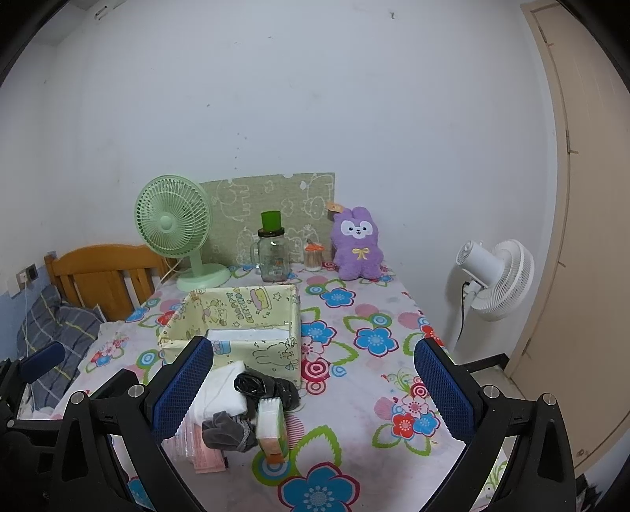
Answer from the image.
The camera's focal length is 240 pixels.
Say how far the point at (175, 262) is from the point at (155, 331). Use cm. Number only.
37.5
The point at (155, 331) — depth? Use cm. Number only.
44.3
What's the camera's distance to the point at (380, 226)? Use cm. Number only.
74.9
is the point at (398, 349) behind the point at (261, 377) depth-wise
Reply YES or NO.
YES.
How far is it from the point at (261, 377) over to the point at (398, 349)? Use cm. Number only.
25.3
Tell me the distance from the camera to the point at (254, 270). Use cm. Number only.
73.9
